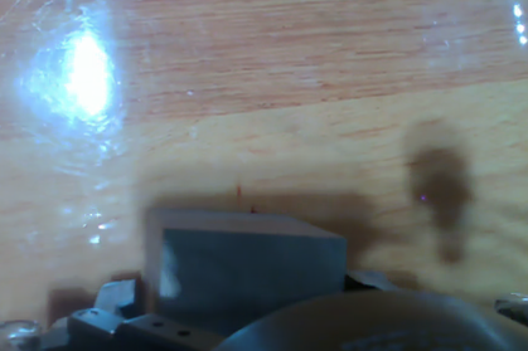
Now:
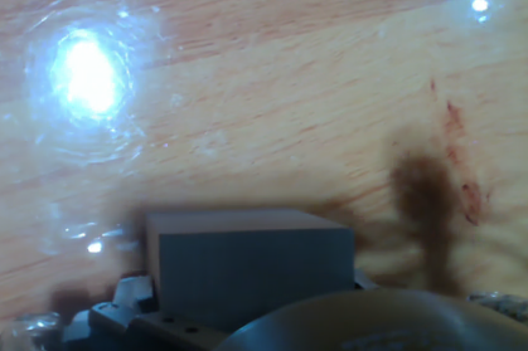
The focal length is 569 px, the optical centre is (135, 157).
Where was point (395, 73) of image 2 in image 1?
[202, 174]
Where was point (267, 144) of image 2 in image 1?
[72, 228]
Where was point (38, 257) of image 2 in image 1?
out of view
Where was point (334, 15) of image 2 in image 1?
[150, 113]
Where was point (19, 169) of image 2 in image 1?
out of view
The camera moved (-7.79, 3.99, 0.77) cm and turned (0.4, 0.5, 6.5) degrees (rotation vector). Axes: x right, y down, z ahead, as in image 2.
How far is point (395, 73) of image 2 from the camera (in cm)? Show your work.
Same point in image 1: (202, 174)
Lens distortion: small
Corrected for the turn = (202, 174) rotated by (-0.4, -0.5, -6.5) degrees = (199, 171)
Parallax in x = 199 - 395 = -196 px
Pixels from centre = 199 - 135 = 64 px
Depth = (focal length * move right - pixels from centre * move ahead) / parallax = (569 * (-7.79) - 64 * 0.77) / (-196) = (-4432.51 - 49.28) / (-196) = -4481.79 / (-196) = 22.9 cm
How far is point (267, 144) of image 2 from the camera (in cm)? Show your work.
Same point in image 1: (72, 228)
Lens distortion: small
Corrected for the turn = (72, 228) rotated by (-0.4, -0.5, -6.5) degrees = (76, 239)
Parallax in x = 76 - 267 = -191 px
Pixels from centre = 76 - 135 = -59 px
Depth = (focal length * move right - pixels from centre * move ahead) / parallax = (569 * (-7.79) - (-59) * 0.77) / (-191) = (-4432.51 - (-45.43)) / (-191) = -4387.08 / (-191) = 23.0 cm
